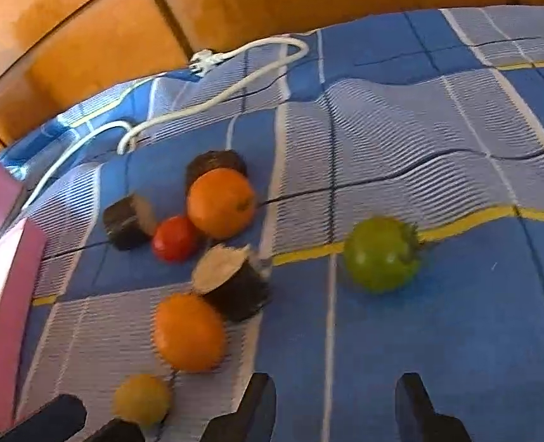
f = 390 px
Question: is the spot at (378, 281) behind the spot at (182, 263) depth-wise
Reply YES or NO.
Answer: NO

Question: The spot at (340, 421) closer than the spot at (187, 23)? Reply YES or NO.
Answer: YES

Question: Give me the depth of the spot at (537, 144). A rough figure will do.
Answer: 18cm

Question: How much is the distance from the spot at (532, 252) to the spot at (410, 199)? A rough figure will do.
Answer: 7cm

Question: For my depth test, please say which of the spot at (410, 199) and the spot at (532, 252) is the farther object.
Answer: the spot at (410, 199)

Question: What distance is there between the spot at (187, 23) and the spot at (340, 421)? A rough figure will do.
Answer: 44cm

